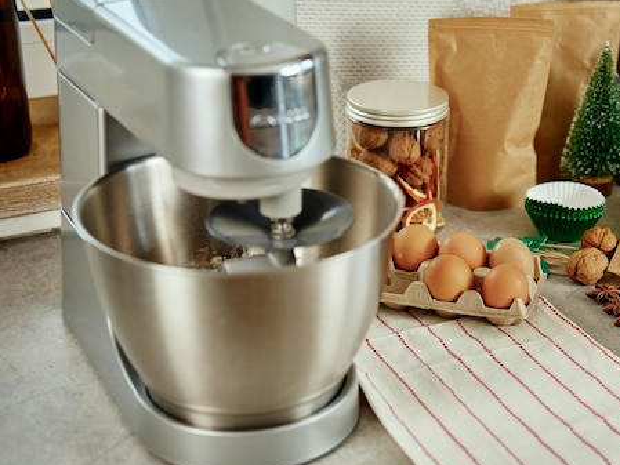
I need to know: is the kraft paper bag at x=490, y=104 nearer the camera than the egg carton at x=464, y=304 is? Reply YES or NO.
NO

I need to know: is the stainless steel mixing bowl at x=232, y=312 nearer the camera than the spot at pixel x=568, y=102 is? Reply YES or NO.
YES

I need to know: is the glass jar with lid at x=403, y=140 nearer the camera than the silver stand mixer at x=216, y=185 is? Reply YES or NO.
NO

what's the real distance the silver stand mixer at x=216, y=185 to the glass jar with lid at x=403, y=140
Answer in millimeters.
Just about 445 mm.

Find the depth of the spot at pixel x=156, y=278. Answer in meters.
I'd estimate 1.144 m.

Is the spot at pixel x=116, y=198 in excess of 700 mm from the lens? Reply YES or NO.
YES

